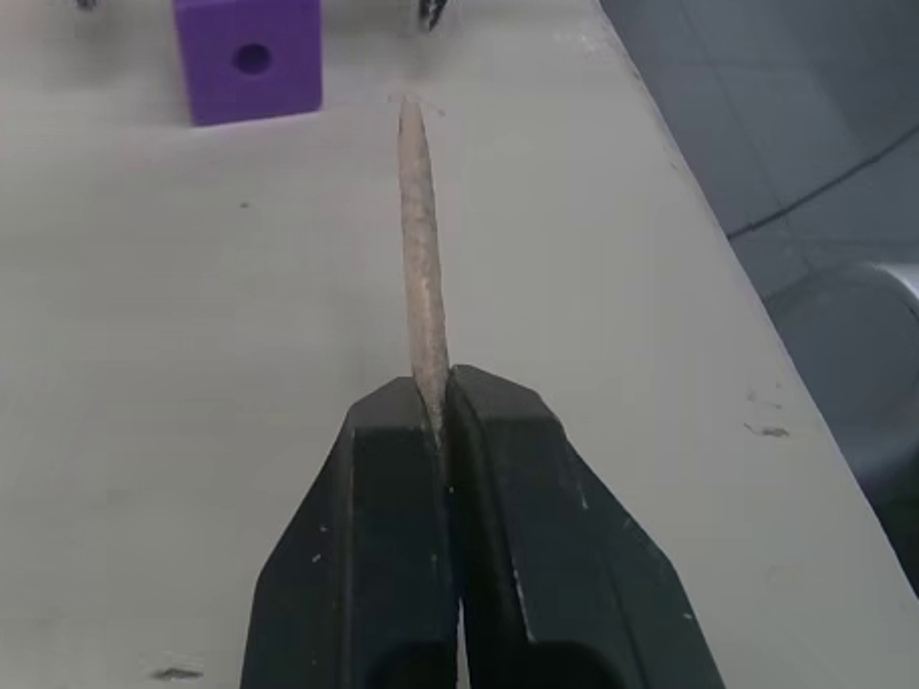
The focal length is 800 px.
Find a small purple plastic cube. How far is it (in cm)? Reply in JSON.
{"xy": [246, 1], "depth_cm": 15.6}
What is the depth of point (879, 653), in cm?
10.5
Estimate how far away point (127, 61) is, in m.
0.189
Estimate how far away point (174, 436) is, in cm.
12.3
